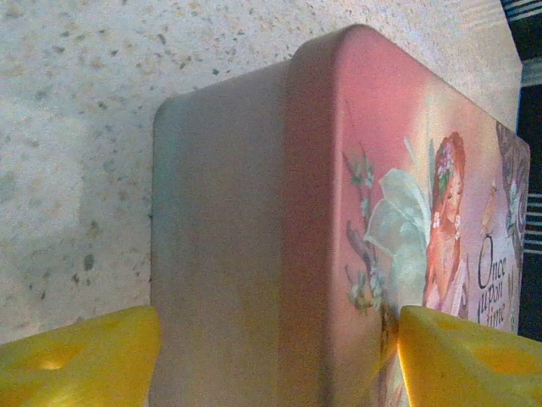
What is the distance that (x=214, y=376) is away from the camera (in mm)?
97

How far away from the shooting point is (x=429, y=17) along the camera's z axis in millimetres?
305

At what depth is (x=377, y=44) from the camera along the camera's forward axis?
0.252 ft

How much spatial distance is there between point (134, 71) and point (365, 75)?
0.086m

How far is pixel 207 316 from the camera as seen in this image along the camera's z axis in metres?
0.100

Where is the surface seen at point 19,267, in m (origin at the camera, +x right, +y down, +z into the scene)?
(-0.076, 0.019, 0.098)

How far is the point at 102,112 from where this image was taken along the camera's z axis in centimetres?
11.2

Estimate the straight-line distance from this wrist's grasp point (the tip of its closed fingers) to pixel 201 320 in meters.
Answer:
0.024

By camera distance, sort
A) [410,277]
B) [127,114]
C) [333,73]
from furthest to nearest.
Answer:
[127,114]
[410,277]
[333,73]

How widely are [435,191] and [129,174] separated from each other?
0.105 meters

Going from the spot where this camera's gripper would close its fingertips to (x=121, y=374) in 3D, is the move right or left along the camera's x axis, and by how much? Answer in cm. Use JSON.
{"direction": "left", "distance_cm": 3.5}

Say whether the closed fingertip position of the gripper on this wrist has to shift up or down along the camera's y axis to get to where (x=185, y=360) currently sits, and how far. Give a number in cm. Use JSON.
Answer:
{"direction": "down", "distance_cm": 1.8}

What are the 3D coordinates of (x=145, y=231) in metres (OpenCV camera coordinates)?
(-0.048, 0.011, 0.125)

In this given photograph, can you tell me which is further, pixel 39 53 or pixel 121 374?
pixel 39 53

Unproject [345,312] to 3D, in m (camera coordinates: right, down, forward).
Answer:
(0.016, 0.024, 0.071)

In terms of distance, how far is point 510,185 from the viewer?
0.594 feet

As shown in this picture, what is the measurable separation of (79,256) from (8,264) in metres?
0.019

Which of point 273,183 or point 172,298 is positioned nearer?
point 273,183

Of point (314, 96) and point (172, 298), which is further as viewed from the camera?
point (172, 298)

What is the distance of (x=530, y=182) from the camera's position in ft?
2.169

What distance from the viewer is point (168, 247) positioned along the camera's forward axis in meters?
0.115

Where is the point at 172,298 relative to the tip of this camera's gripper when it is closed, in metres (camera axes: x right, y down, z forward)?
(-0.035, -0.001, 0.021)

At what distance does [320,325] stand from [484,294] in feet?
0.426

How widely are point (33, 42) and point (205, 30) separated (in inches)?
2.54

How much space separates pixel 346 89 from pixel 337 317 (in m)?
0.048

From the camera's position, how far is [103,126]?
0.113 m

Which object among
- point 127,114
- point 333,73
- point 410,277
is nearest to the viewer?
point 333,73
